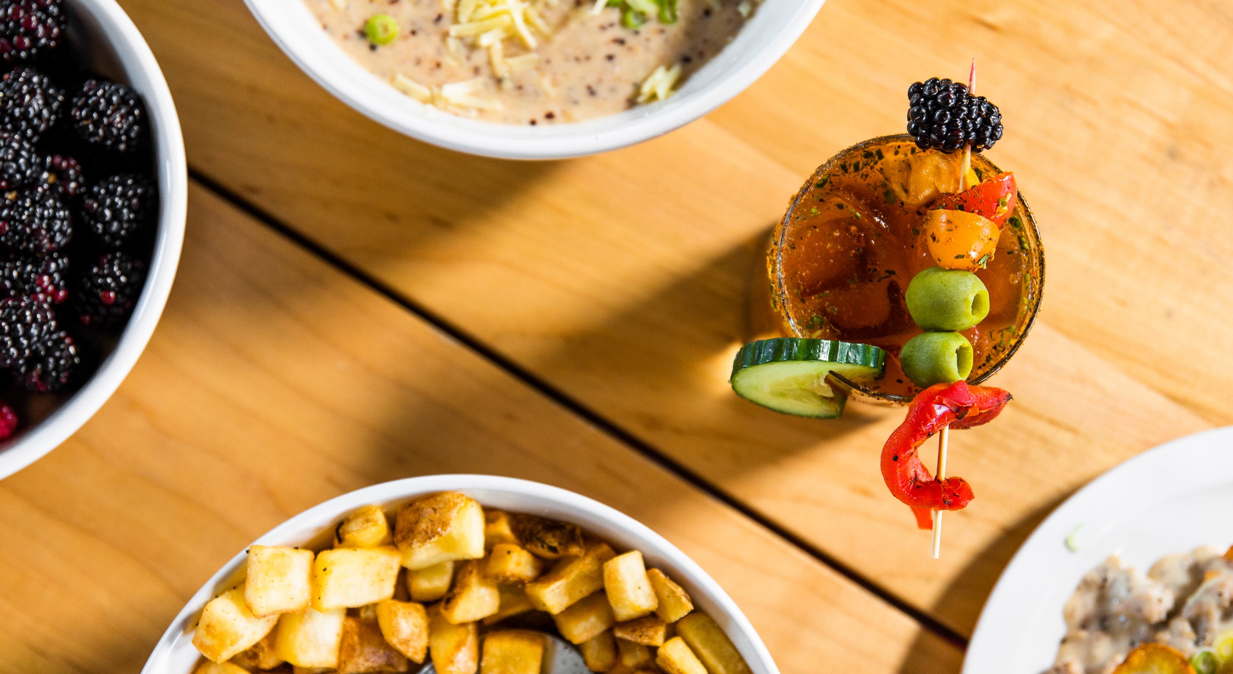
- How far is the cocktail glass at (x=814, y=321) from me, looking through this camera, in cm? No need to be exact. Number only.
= 40
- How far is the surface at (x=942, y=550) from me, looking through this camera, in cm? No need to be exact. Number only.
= 46
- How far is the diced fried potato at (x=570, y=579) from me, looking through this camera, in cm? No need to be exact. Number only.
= 42
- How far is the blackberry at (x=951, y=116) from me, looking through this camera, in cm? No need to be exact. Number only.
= 37
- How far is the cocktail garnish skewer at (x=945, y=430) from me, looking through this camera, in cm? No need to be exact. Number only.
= 38
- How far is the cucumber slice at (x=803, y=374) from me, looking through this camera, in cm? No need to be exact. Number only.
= 39
